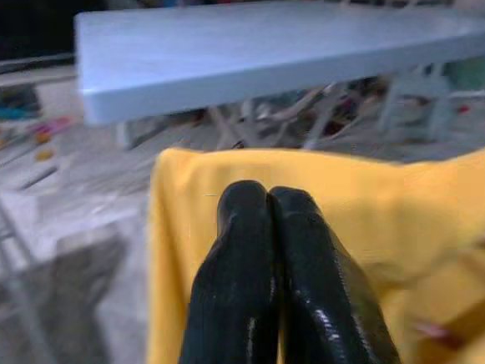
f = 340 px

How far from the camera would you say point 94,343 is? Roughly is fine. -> 88 cm.
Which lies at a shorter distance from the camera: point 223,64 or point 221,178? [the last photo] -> Point 221,178.
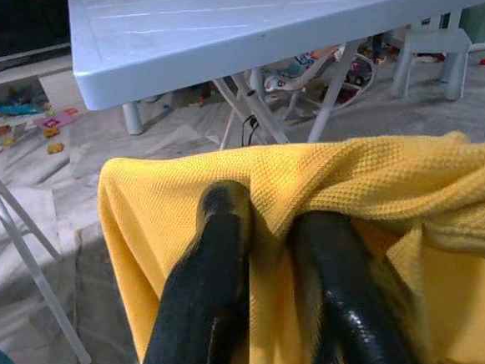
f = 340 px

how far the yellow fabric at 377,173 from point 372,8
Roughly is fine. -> 48 cm.
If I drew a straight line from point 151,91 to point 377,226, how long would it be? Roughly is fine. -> 36 cm.
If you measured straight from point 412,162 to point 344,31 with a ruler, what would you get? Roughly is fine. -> 45 cm.
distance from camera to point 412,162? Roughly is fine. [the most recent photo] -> 7 cm.
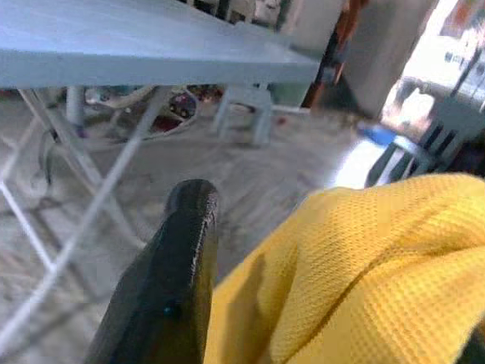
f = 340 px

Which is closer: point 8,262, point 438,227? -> Point 438,227.
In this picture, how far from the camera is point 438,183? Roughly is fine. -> 7 cm.
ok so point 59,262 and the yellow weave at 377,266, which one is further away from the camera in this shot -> Point 59,262.
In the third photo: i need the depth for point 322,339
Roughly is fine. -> 7 cm.
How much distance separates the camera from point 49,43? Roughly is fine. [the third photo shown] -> 40 cm.
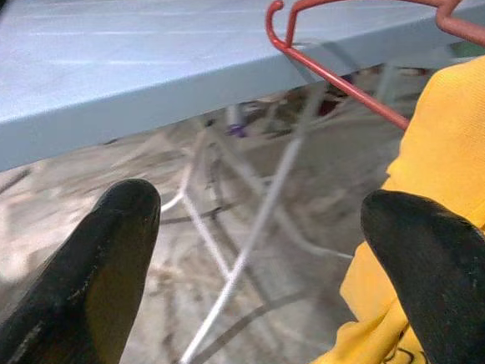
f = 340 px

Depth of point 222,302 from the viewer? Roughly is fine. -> 82 cm.
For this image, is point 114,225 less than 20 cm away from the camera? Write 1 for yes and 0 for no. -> 1
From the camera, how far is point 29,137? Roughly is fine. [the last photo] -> 29 cm.
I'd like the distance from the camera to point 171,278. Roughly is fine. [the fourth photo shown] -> 101 cm.
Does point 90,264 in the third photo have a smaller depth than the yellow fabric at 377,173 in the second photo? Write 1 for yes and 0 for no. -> 0
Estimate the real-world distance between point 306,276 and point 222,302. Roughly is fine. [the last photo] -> 29 cm.
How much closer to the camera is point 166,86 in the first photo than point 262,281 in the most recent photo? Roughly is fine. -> 56 cm.
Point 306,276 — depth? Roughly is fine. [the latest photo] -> 98 cm.
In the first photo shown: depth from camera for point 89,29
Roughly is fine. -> 75 cm.
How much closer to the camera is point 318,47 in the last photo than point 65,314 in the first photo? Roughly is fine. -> 57 cm.
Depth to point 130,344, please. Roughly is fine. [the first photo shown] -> 88 cm.
